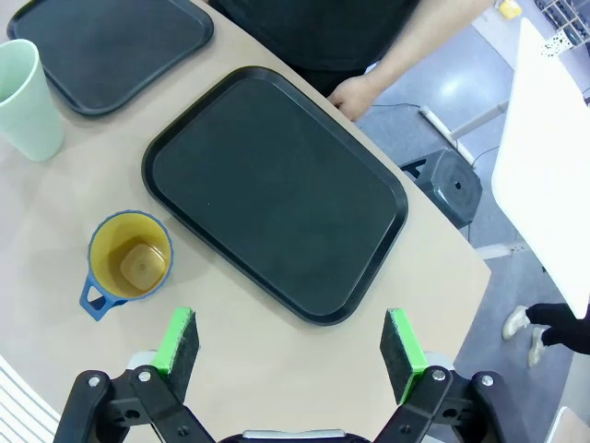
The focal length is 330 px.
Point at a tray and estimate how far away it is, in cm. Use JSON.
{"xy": [254, 168], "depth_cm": 44.1}
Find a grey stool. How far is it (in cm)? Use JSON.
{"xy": [441, 173], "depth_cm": 119.2}
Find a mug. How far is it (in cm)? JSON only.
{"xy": [130, 248], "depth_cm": 35.6}
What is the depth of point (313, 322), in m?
0.413
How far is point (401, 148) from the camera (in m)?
1.657
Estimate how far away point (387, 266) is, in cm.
48.7
